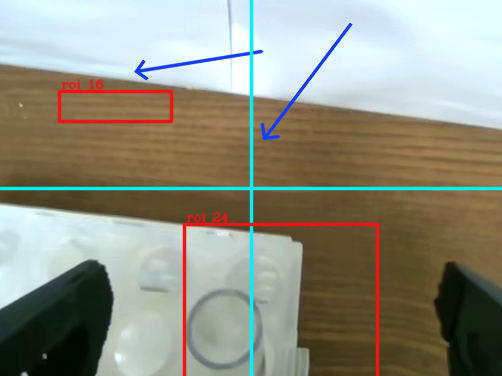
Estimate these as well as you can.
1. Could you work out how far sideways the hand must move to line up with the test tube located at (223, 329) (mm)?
left: 17 mm
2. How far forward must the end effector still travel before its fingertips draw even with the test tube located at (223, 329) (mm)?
7 mm
